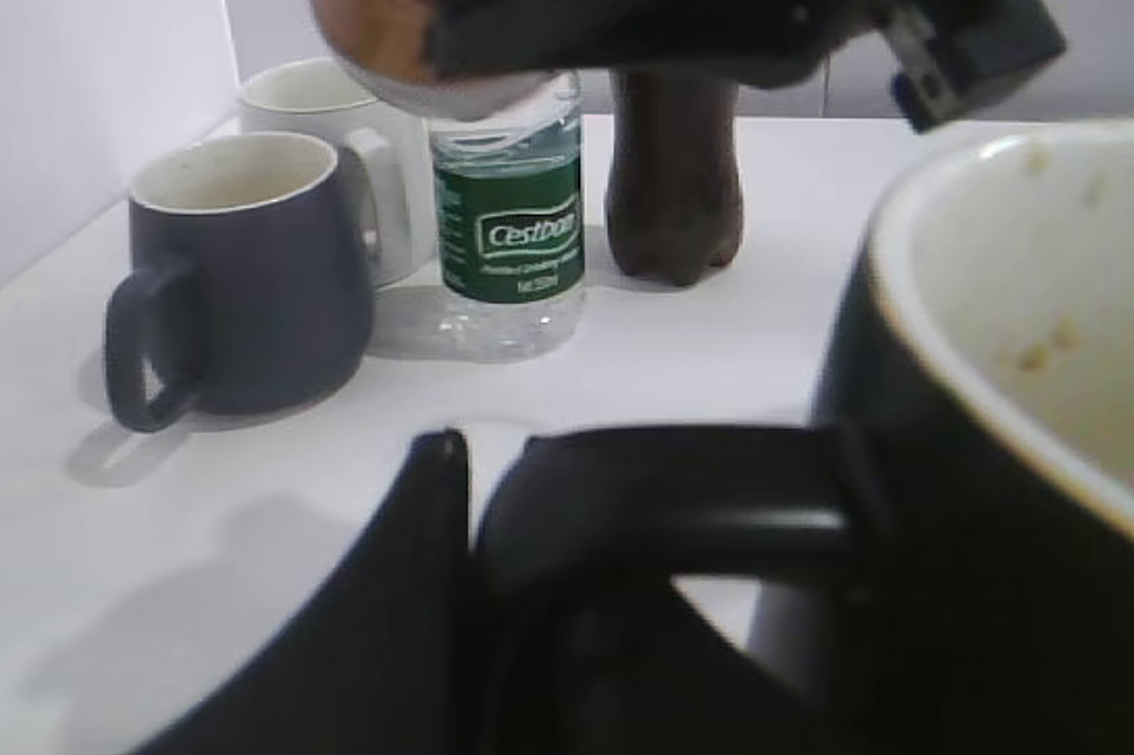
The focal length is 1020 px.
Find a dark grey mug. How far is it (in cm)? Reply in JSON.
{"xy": [252, 281], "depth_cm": 35.4}
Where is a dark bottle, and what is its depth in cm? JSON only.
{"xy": [675, 175], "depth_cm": 42.4}
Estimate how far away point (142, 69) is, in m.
0.599
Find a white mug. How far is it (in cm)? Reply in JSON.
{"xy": [323, 100], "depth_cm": 46.9}
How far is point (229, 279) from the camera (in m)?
0.351
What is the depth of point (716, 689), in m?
0.068
